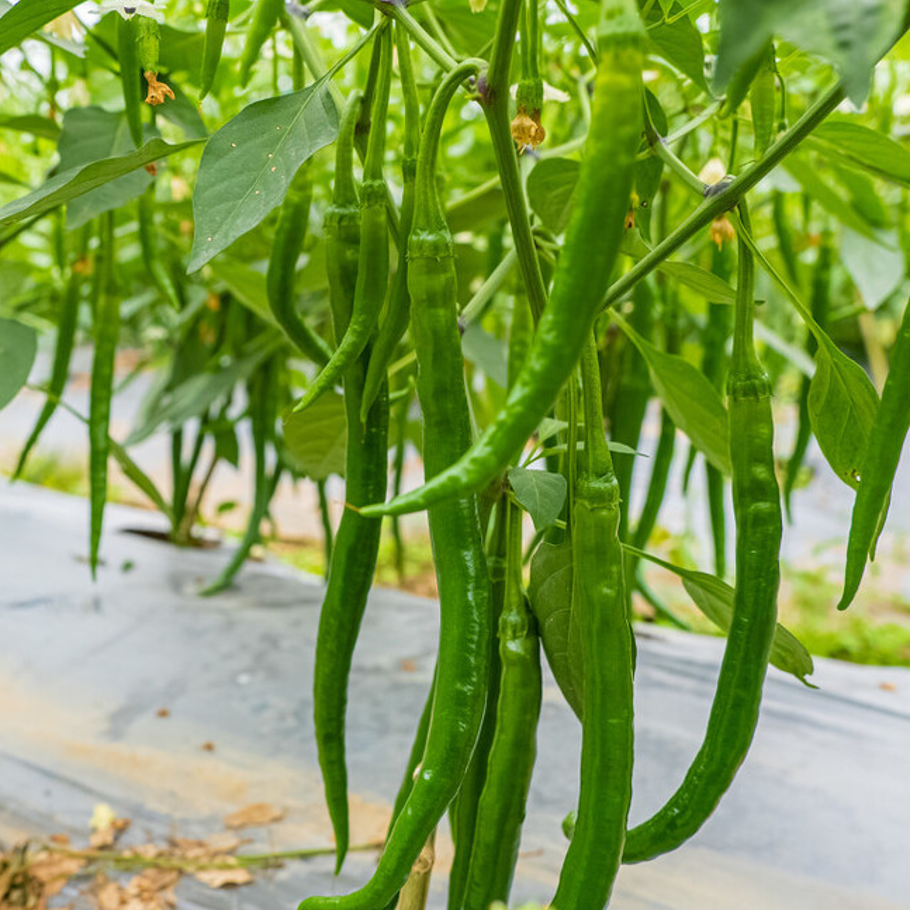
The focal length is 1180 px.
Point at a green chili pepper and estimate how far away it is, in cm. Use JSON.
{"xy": [443, 540], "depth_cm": 32.4}
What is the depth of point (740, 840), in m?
0.622
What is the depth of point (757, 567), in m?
0.320
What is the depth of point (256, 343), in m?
0.834
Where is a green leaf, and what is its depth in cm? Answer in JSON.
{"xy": [71, 187], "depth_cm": 33.8}
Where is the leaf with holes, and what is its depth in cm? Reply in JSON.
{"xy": [256, 165], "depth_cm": 31.8}
